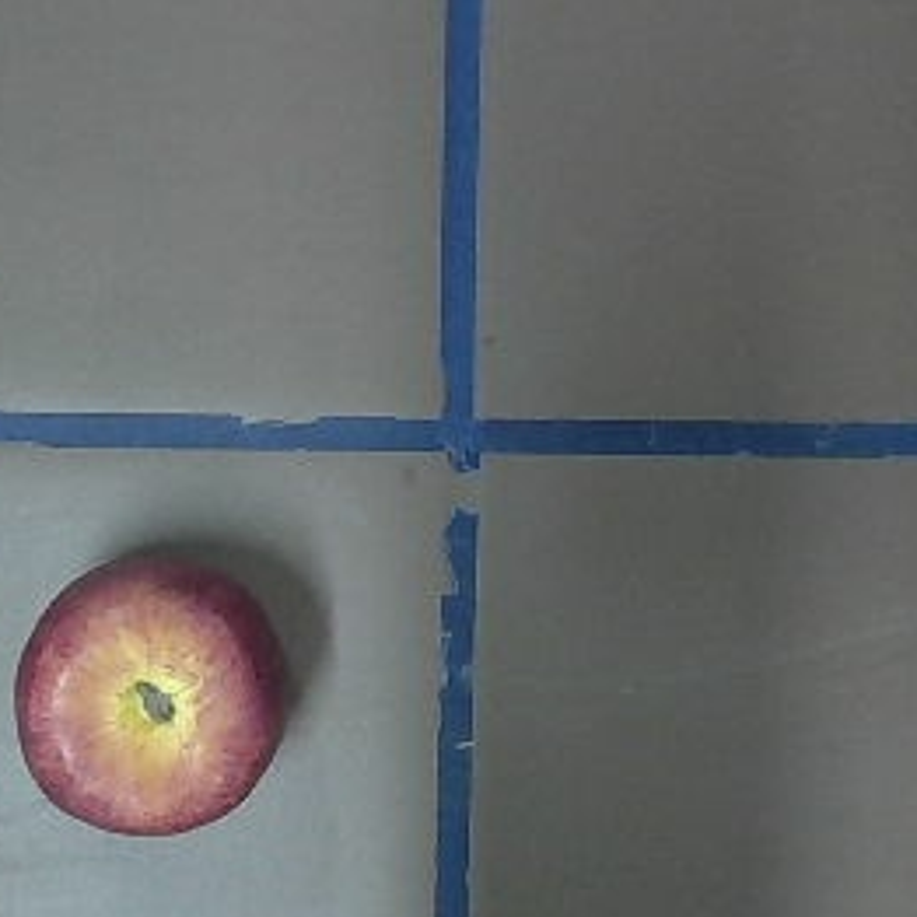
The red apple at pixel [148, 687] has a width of 7.0 cm.
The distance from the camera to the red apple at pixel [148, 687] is 42.2 cm.
